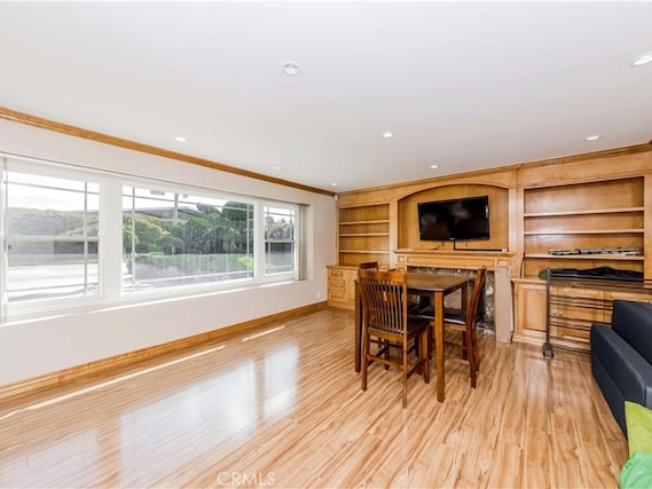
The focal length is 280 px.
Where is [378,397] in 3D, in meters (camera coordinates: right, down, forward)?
(0.45, 1.31, 2.40)

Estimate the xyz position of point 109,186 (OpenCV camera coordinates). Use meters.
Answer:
(-2.32, -0.63, 3.13)

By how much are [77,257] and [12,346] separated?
884 mm

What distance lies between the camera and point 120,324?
3.08 m

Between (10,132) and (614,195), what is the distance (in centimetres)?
632

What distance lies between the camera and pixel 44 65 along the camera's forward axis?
179cm

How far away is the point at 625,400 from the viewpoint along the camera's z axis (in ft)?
5.90

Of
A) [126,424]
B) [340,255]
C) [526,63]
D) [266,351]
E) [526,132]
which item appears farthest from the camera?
[340,255]

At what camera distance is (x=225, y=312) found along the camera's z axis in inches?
159

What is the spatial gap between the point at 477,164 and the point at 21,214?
4.98 meters

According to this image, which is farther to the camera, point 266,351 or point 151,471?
point 266,351

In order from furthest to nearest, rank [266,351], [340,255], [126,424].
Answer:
[340,255] → [266,351] → [126,424]

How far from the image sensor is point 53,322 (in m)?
2.68

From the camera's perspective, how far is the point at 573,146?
3.04 meters

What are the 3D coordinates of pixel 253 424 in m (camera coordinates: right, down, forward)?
(-0.52, 1.31, 2.08)

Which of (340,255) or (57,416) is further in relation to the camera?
(340,255)

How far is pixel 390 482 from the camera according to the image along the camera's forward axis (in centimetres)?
154

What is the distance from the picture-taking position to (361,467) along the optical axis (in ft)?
5.43

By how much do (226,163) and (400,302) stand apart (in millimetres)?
2966

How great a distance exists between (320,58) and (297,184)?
137 inches

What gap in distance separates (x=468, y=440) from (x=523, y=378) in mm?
1254

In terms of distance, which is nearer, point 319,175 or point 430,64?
point 430,64

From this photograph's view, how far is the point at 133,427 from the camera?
81.2 inches
